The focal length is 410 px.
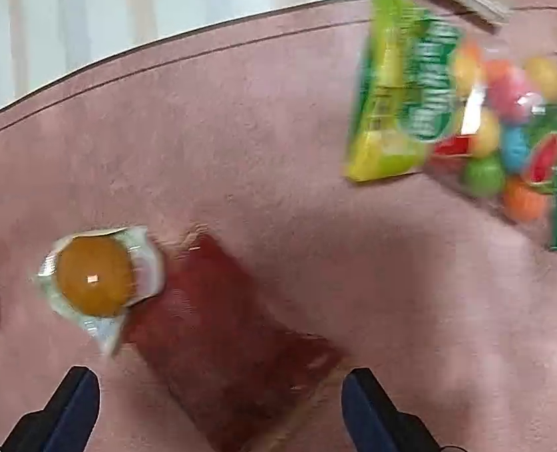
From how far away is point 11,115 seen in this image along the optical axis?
0.590ft

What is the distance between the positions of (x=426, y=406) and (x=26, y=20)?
10.18 inches

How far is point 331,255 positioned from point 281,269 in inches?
0.80

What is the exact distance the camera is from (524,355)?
0.143 meters

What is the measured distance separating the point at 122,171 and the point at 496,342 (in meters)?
0.174

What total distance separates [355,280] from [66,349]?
15.1cm

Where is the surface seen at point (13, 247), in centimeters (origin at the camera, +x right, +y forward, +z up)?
(-14.0, 18.6, -0.9)

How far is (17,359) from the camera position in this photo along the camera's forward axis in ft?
0.645

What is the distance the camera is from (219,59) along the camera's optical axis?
0.160 meters

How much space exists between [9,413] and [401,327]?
238 mm

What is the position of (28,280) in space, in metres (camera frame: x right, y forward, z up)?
(-0.132, 0.187, -0.027)

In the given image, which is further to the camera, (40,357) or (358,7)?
(40,357)

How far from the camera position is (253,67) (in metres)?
0.158

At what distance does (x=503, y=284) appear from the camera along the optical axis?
145mm

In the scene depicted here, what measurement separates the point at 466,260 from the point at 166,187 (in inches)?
4.91

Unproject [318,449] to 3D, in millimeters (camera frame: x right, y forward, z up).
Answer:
(21, 165, -99)

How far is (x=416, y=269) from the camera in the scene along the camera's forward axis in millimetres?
153

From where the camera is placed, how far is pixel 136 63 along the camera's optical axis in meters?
0.165

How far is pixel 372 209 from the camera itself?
0.153 metres

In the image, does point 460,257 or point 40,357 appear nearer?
point 460,257
